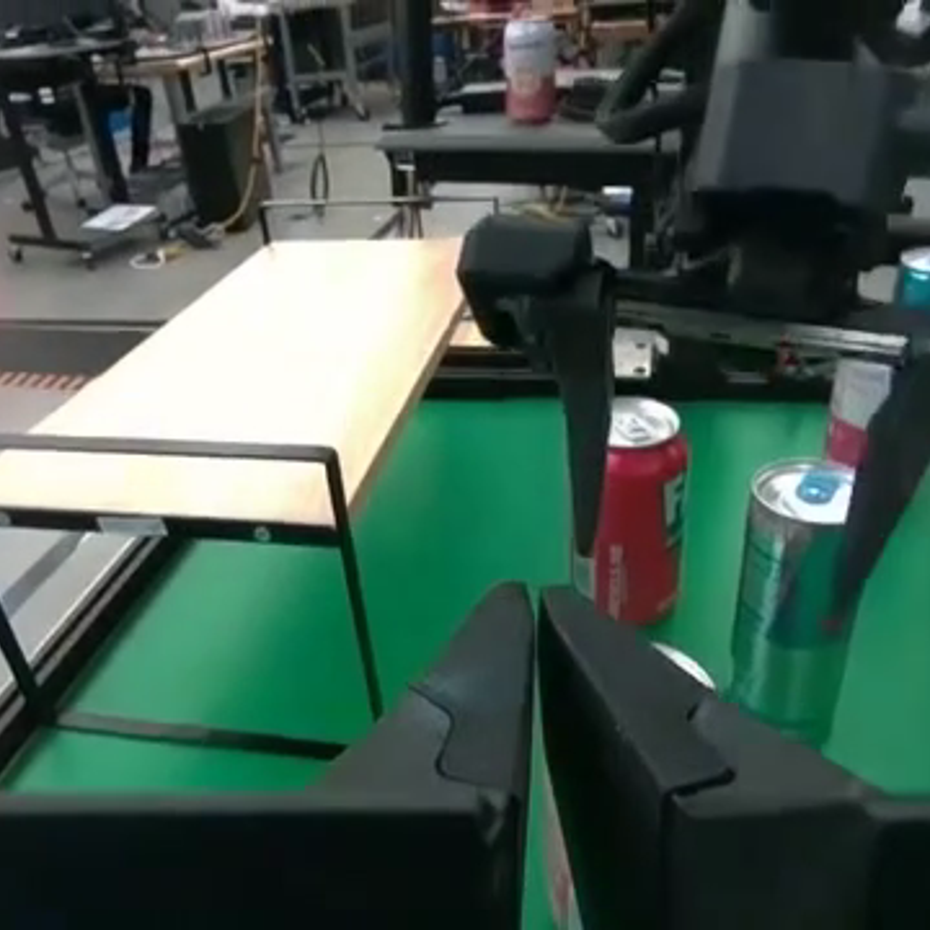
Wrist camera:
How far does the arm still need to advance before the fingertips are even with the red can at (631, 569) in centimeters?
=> 32.0 centimeters
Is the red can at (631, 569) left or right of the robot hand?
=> Right
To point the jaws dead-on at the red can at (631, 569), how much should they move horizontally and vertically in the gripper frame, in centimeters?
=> 8.5 centimeters to the right, then 15.3 centimeters down
